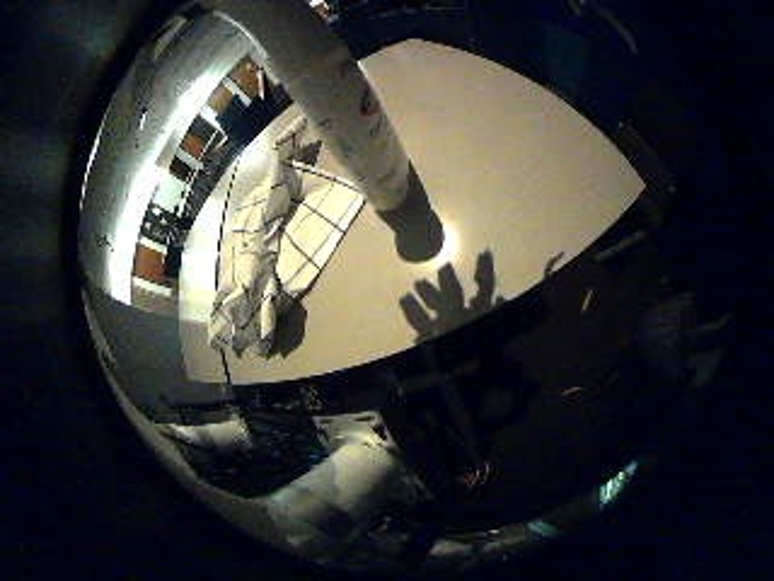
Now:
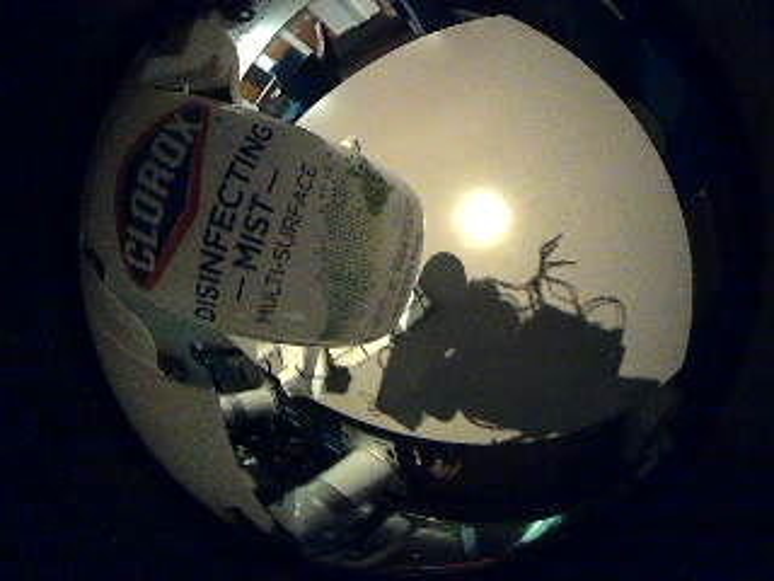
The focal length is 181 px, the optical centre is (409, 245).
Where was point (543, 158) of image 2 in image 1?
[428, 101]
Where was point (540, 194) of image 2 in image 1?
[429, 115]
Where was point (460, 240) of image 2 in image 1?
hidden
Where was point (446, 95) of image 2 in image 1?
hidden
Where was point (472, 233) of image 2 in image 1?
hidden
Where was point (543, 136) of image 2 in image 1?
[428, 93]
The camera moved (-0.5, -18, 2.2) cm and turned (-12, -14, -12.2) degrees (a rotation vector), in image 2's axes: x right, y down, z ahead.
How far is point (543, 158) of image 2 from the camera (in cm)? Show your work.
Same point in image 1: (428, 101)
Lens distortion: too large to triangulate
Estimated depth: about 16.2 cm
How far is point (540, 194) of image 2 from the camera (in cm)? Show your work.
Same point in image 1: (429, 115)
Lens distortion: too large to triangulate
Estimated depth: about 15.9 cm
